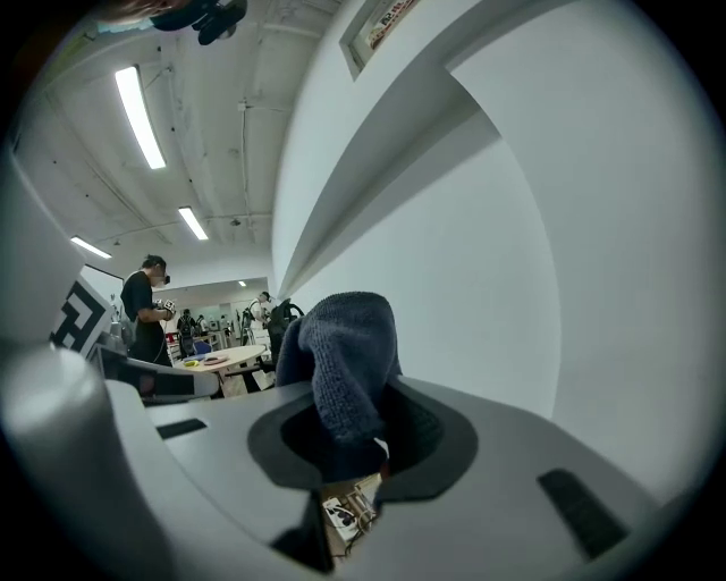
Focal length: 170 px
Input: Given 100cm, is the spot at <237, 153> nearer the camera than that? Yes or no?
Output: No
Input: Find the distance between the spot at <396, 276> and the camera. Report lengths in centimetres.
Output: 53.7cm
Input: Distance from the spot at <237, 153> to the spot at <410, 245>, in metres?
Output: 2.590m
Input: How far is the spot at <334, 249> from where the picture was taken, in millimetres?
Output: 920mm
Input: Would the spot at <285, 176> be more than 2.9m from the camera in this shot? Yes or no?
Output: No
